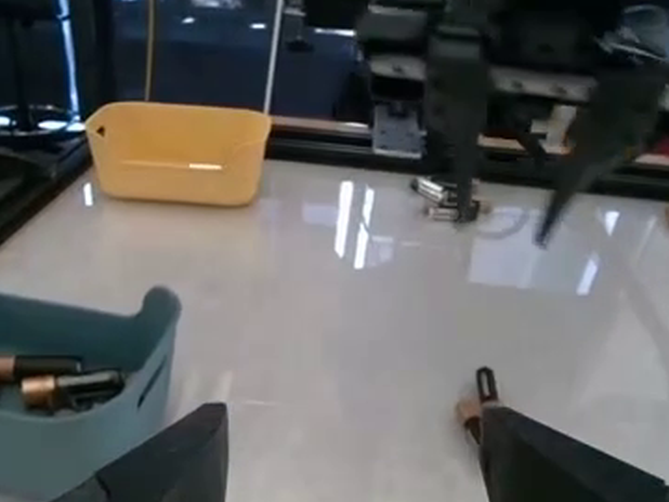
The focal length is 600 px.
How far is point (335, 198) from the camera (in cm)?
54.9
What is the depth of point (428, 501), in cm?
26.9
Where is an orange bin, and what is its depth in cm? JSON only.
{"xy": [177, 151], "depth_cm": 57.2}
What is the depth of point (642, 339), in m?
0.390
